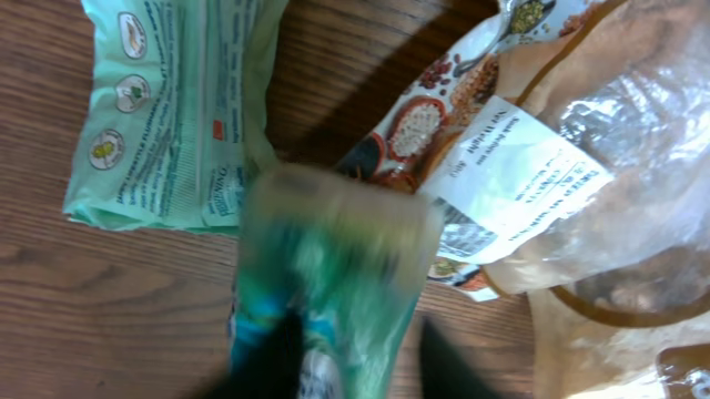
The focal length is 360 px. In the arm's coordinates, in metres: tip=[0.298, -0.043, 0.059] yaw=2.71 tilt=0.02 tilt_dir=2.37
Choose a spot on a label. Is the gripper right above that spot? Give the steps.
Label: pixel (514, 178)
Spot straight below the gripper: (352, 328)
Gap right in the picture ≈ 0.043 m
Gap up in the picture ≈ 0.035 m
Picture right, in the arm's axes = (cos(yaw), sin(yaw)) = (cos(2.71), sin(2.71)) = (-0.908, 0.418)
Picture up, in the arm's axes = (-sin(yaw), cos(yaw)) = (-0.418, -0.908)
Move = gap right * picture right + gap up * picture up = 0.043 * (-0.908, 0.418) + 0.035 * (-0.418, -0.908) = (-0.054, -0.014) m
Target = tip + move = (0.298, -0.043) + (-0.054, -0.014) = (0.244, -0.057) m
Length of the move = sqrt((-0.054)^2 + (-0.014)^2) = 0.056 m
Lined up (within 0.02 m)? 0.056 >= 0.02, so no
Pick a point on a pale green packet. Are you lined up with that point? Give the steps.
Pale green packet: pixel (173, 147)
Spot straight below the gripper: (352, 328)
Gap right in the picture ≈ -0.052 m
Gap up in the picture ≈ 0.039 m
Picture right, in the arm's axes = (cos(yaw), sin(yaw)) = (cos(2.71), sin(2.71)) = (-0.908, 0.418)
Picture up, in the arm's axes = (-sin(yaw), cos(yaw)) = (-0.418, -0.908)
Move = gap right * picture right + gap up * picture up = -0.052 * (-0.908, 0.418) + 0.039 * (-0.418, -0.908) = (0.031, -0.057) m
Target = tip + move = (0.298, -0.043) + (0.031, -0.057) = (0.329, -0.100) m
Length of the move = sqrt(0.031^2 + (-0.057)^2) = 0.065 m
Lined up (within 0.02 m)? 0.065 >= 0.02, so no
